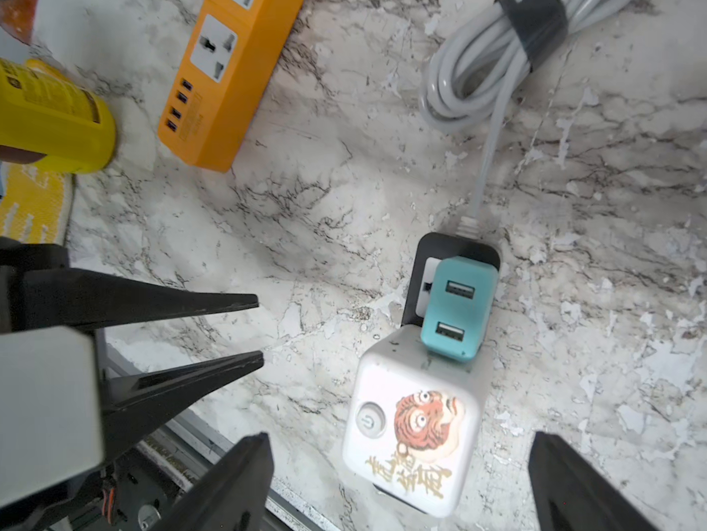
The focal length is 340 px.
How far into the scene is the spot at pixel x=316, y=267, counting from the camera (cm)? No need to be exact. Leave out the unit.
27
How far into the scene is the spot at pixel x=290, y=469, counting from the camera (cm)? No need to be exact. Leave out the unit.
29
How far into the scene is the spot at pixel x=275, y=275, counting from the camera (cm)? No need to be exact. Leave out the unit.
28
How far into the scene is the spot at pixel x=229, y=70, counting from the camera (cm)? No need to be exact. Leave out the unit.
25
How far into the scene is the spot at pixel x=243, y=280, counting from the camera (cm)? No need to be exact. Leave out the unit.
30
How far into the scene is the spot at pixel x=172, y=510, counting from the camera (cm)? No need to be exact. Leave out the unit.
7
